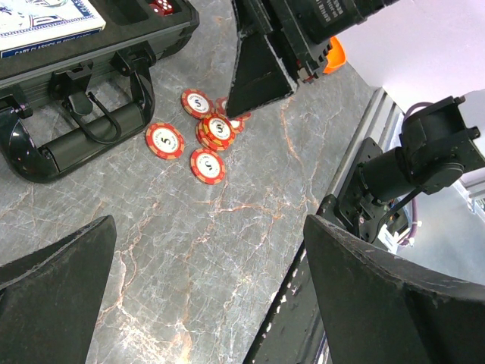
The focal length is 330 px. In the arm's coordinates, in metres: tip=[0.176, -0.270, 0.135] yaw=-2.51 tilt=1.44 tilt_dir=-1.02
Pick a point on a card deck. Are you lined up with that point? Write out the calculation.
Card deck: pixel (27, 18)
Spot straight below the gripper: (125, 282)
Offset right in the picture: about -0.110 m
Offset up in the picture: about 0.148 m
Picture right, in the arm's axes = (cos(yaw), sin(yaw)) = (cos(-2.51), sin(-2.51)) = (-0.807, -0.590)
Picture up, in the arm's axes = (-sin(yaw), cos(yaw)) = (0.590, -0.807)
Move = offset right * picture right + offset up * picture up = -0.110 * (-0.807, -0.590) + 0.148 * (0.590, -0.807) = (0.176, -0.055) m
Goal = tip + move = (0.176, -0.270) + (0.176, -0.055) = (0.352, -0.325) m
Distance to move = sqrt(0.176^2 + (-0.055)^2) = 0.184 m
Lined up (within 0.02 m)? 0.184 >= 0.02, so no
